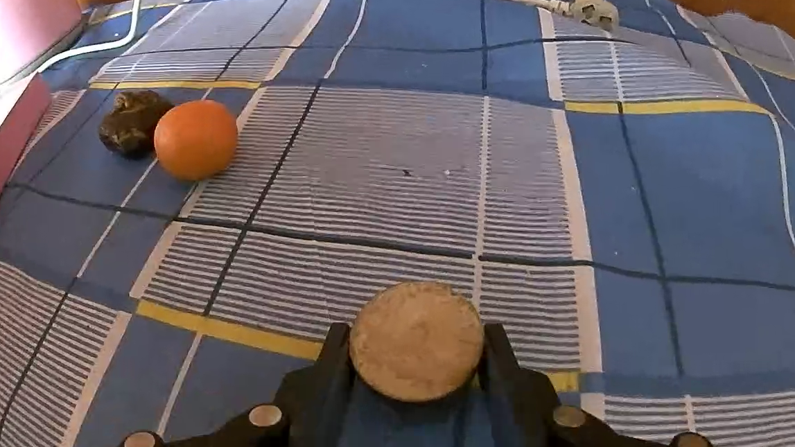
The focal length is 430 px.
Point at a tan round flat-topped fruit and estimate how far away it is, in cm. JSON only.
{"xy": [415, 345], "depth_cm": 10.3}
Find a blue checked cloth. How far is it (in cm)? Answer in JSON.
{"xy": [692, 229], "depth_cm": 16.1}
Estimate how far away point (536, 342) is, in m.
0.131
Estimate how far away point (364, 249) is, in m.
0.158
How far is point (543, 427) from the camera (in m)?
0.076
